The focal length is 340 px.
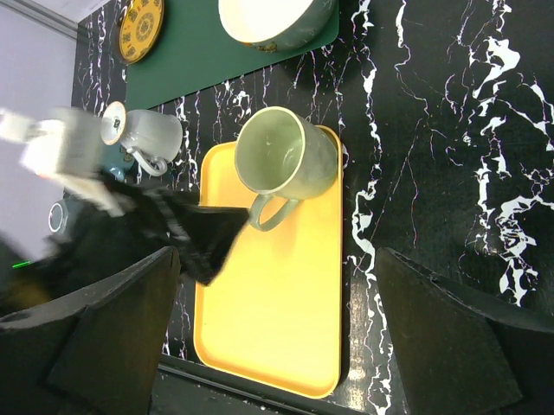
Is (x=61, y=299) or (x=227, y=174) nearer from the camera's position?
(x=61, y=299)

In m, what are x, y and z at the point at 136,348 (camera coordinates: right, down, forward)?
(-0.045, 0.043, 0.104)

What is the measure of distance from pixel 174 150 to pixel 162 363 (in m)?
0.338

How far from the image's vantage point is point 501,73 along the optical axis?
12.08 inches

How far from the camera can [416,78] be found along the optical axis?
0.350m

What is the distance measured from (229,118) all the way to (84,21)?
0.580 meters

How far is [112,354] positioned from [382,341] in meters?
0.309

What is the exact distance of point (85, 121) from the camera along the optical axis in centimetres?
21.6

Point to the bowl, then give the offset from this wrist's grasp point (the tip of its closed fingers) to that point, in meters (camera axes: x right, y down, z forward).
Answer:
(275, 19), offset (-0.004, -0.262, 0.275)

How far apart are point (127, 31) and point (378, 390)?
0.743m

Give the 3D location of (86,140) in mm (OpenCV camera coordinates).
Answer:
(-126, -46, 219)

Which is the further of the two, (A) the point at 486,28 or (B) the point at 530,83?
(A) the point at 486,28

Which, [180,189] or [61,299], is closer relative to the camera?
[61,299]

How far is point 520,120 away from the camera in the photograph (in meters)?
0.295

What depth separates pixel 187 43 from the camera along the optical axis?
563 mm

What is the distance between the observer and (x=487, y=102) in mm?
311

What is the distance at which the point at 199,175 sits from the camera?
518mm

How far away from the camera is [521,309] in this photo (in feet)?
0.260
